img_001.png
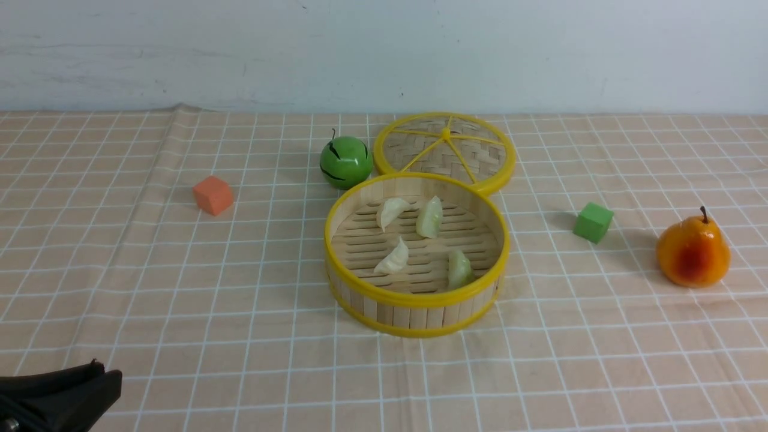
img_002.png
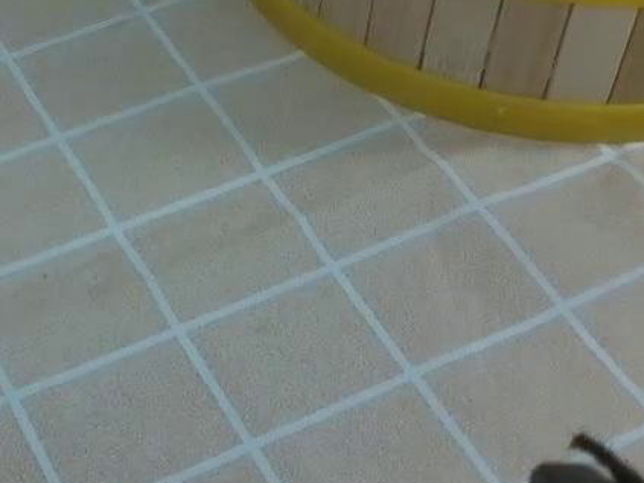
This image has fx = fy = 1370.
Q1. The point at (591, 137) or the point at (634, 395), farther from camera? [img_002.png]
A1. the point at (591, 137)

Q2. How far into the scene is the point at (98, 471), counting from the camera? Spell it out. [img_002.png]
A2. thirty-three centimetres

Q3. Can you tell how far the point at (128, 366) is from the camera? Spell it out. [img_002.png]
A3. thirty-five centimetres

